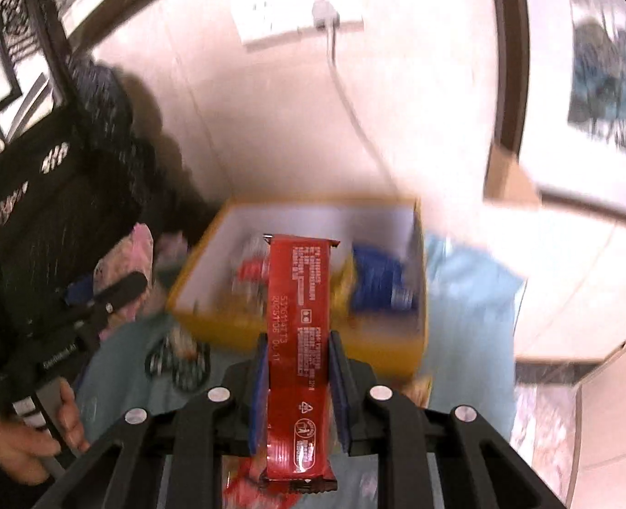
**What's the depth of the spot at pixel (140, 99) in this frame?
A) 38 centimeters
B) 20 centimeters**
A

**Give the depth of the spot at pixel (194, 313) relative to the camera.
A) 30 centimeters
B) 14 centimeters
C) 7 centimeters**
A

**Tell me the distance between the camera and the spot at pixel (272, 342).
A) 2 centimeters
B) 5 centimeters
C) 11 centimeters
D) 24 centimeters**
C

**Could you estimate how far the spot at pixel (321, 222) is from the camera?
A) 99 centimeters
B) 46 centimeters**
B

**Is the spot at pixel (501, 253) nearer the camera than the spot at pixel (189, 476), or is it the reverse?
A) the spot at pixel (189, 476)
B) the spot at pixel (501, 253)**
A

**The spot at pixel (272, 342) and the spot at pixel (194, 313): distance?
A) 3 centimeters
B) 22 centimeters
C) 12 centimeters
D) 6 centimeters**
B

**Say whether the spot at pixel (448, 316) is located less than 75 centimeters from the camera that shot this.
A) No
B) Yes**
B

